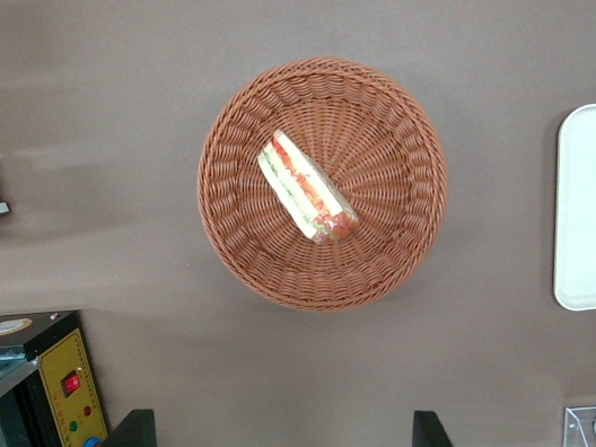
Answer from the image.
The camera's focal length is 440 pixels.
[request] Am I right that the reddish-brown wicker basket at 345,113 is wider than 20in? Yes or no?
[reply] no
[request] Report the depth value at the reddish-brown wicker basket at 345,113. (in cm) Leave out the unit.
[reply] 52.6
